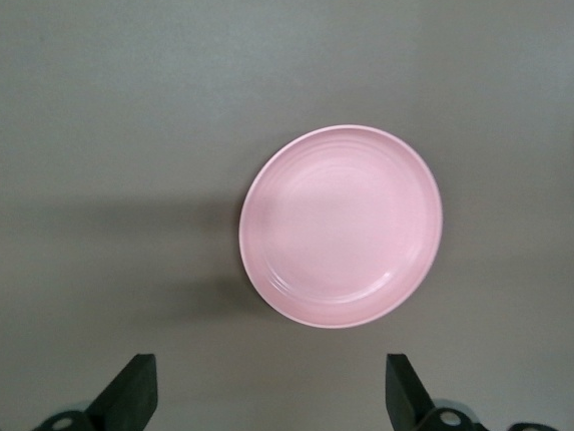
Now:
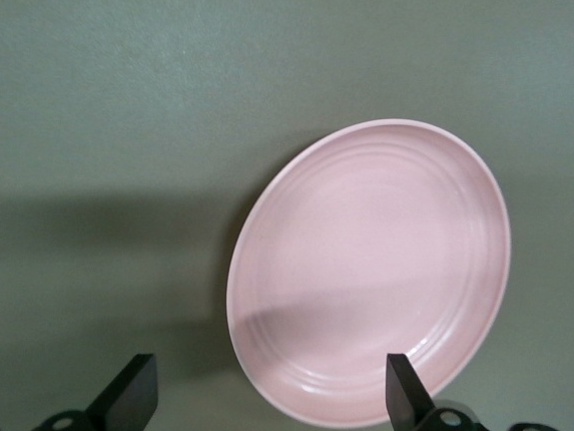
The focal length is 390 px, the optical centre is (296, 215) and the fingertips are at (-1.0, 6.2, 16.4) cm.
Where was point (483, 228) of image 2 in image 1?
[422, 200]
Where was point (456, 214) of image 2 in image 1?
[402, 189]
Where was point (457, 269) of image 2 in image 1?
[404, 228]
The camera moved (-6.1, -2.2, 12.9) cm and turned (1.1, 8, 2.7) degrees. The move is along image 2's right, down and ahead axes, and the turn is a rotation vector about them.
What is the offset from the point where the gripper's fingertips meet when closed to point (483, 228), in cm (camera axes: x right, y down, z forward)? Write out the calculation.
In image 1: (422, 200)
Lens distortion: small
With the camera's turn undone = (422, 200) rotated by (-1.1, -8, -2.7) degrees = (363, 203)
Disparity in x = 363 - 483 = -120 px
Pixels from centre = 363 - 296 = 67 px
Depth = (focal length * move right - pixels from centre * move ahead) / disparity = (390 * (-6.1) - 67 * 12.9) / (-120) = (-2379 - 864.3) / (-120) = -3243.3 / (-120) = 27.0 cm
Right of the camera = (x - centre x) * depth / focal length = (483 - 296) * 27.0 / 390 = 12.9 cm
Down from the camera = (y - centre y) * depth / focal length = (228 - 215) * 27.0 / 390 = 0.9 cm
Offset = (right, down, depth) - fingertips = (12.9, 0.9, 27.0) - (-1.0, 6.2, 16.4) = (13.9, -5.3, 10.6) cm
Between the fingers? no
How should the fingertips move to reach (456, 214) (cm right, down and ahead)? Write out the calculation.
In image 1: (402, 189)
Lens distortion: small
With the camera's turn undone = (402, 189) rotated by (-1.1, -8, -2.7) degrees = (344, 194)
Disparity in x = 344 - 456 = -112 px
Pixels from centre = 344 - 296 = 48 px
Depth = (focal length * move right - pixels from centre * move ahead) / disparity = (390 * (-6.1) - 48 * 12.9) / (-112) = (-2379 - 619.2) / (-112) = -2998.2 / (-112) = 26.8 cm
Right of the camera = (x - centre x) * depth / focal length = (456 - 296) * 26.8 / 390 = 11.0 cm
Down from the camera = (y - centre y) * depth / focal length = (214 - 215) * 26.8 / 390 = -0.1 cm
Offset = (right, down, depth) - fingertips = (11.0, -0.1, 26.8) - (-1.0, 6.2, 16.4) = (12.0, -6.3, 10.4) cm
Between the fingers? no
